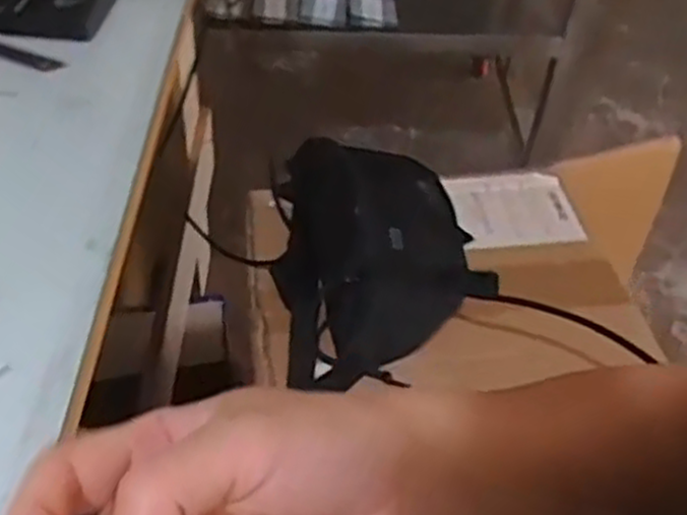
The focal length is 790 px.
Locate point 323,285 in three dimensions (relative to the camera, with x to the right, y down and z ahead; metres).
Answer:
(-0.019, 0.026, 0.728)

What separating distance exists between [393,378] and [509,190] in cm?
27.0

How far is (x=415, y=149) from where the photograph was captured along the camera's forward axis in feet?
6.051

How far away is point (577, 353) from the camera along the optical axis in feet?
2.299

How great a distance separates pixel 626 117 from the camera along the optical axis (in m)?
1.763

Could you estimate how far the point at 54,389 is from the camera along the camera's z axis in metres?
0.363

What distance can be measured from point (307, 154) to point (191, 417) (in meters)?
0.525

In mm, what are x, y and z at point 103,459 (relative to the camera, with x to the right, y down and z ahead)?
(-69, 58, 225)

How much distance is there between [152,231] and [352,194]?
0.495 metres

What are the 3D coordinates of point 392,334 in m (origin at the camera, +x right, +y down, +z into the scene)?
(0.041, 0.067, 0.704)

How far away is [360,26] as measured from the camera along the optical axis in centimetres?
134.1

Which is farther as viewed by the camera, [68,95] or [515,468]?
[68,95]

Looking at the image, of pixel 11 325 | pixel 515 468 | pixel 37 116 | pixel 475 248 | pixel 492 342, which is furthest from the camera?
pixel 475 248

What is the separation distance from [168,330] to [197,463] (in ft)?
3.084

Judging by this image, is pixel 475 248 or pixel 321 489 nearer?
pixel 321 489

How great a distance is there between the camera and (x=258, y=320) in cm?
72.9

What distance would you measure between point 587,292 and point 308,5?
0.793m

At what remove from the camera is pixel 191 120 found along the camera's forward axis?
46.71 inches

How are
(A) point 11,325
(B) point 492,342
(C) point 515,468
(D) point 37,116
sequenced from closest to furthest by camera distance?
(C) point 515,468 → (A) point 11,325 → (D) point 37,116 → (B) point 492,342

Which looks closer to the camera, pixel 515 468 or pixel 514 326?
pixel 515 468

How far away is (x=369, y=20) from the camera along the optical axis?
1335 mm

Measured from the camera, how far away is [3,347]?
38.1 centimetres

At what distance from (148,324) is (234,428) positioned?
0.895 m
